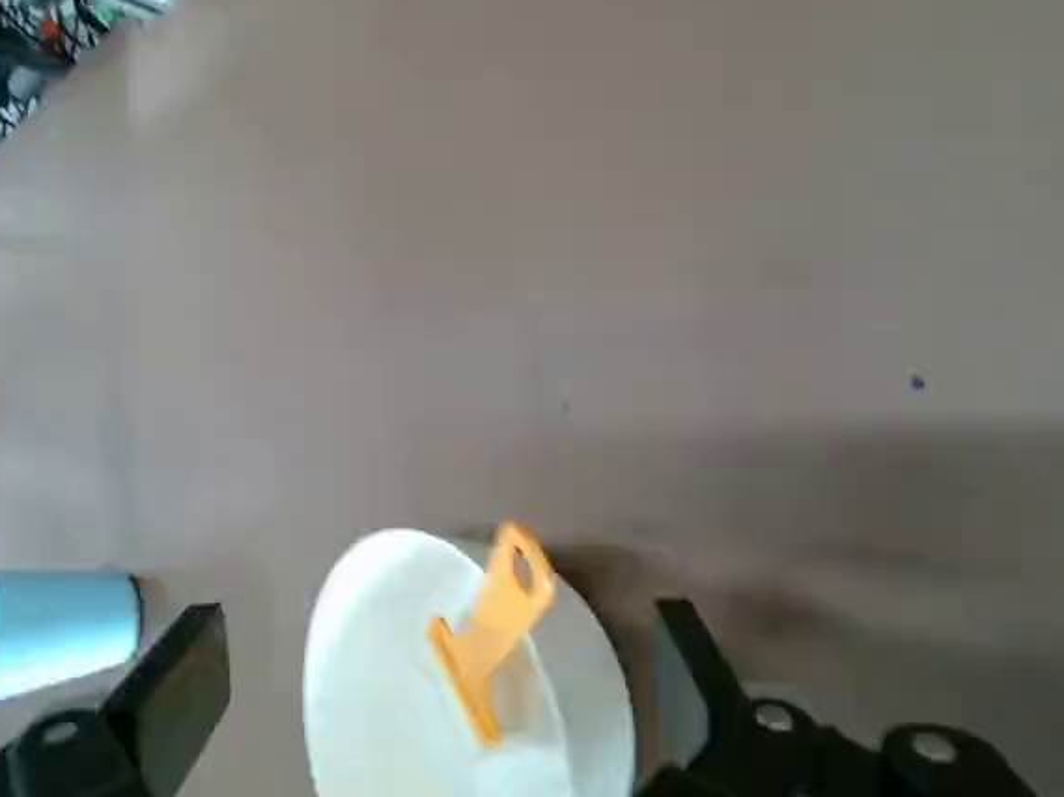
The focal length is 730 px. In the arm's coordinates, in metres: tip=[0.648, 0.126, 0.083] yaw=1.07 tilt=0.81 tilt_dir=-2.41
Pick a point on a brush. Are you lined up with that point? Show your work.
Brush: pixel (495, 626)
Going straight down, the gripper lands at: (560, 580)
Gap right in the picture ≈ -0.026 m
Gap up in the picture ≈ -0.017 m
Picture right, in the arm's axes = (cos(yaw), sin(yaw)) = (cos(1.07), sin(1.07)) = (0.480, 0.877)
Picture up, in the arm's axes = (-sin(yaw), cos(yaw)) = (-0.877, 0.480)
Move = gap right × picture right + gap up × picture up = -0.026 × (0.480, 0.877) + (-0.017) × (-0.877, 0.480) = (0.002, -0.031) m
New position = tip + move = (0.648, 0.126) + (0.002, -0.031) = (0.650, 0.095) m
Length of the move = √(0.002² + (-0.031)²) = 0.031 m
Lined up (within 0.02 m)? 0.031 ≥ 0.02, so no
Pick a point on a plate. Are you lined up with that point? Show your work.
Plate: pixel (389, 648)
Going straight down, the gripper lands at: (560, 580)
Gap right in the picture ≈ -0.084 m
Gap up in the picture ≈ -0.034 m
Picture right, in the arm's axes = (cos(yaw), sin(yaw)) = (cos(1.07), sin(1.07)) = (0.480, 0.877)
Picture up, in the arm's axes = (-sin(yaw), cos(yaw)) = (-0.877, 0.480)
Move = gap right × picture right + gap up × picture up = -0.084 × (0.480, 0.877) + (-0.034) × (-0.877, 0.480) = (-0.011, -0.090) m
New position = tip + move = (0.648, 0.126) + (-0.011, -0.090) = (0.637, 0.036) m
Length of the move = √((-0.011)² + (-0.090)²) = 0.091 m
Lined up (within 0.02 m)? 0.091 ≥ 0.02, so no
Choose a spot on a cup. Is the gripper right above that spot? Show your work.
Cup: pixel (49, 629)
Going straight down, the gripper lands at: (560, 580)
Gap right in the picture ≈ -0.377 m
Gap up in the picture ≈ -0.073 m
Picture right, in the arm's axes = (cos(yaw), sin(yaw)) = (cos(1.07), sin(1.07)) = (0.480, 0.877)
Picture up, in the arm's axes = (-sin(yaw), cos(yaw)) = (-0.877, 0.480)
Move = gap right × picture right + gap up × picture up = -0.377 × (0.480, 0.877) + (-0.073) × (-0.877, 0.480) = (-0.117, -0.366) m
New position = tip + move = (0.648, 0.126) + (-0.117, -0.366) = (0.531, -0.240) m
Length of the move = √((-0.117)² + (-0.366)²) = 0.384 m
Lined up (within 0.02 m)? 0.384 ≥ 0.02, so no
